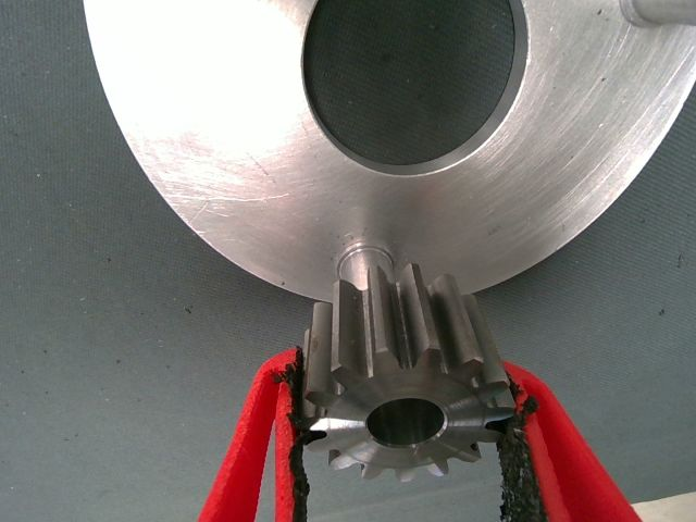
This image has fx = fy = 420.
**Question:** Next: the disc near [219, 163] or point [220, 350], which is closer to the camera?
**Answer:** disc near [219, 163]

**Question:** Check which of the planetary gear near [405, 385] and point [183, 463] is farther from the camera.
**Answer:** point [183, 463]

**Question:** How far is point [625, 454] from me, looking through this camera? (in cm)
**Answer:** 21

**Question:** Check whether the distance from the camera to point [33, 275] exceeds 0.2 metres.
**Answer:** No

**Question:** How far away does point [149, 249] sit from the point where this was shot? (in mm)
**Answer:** 119

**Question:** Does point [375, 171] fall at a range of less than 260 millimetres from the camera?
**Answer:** Yes

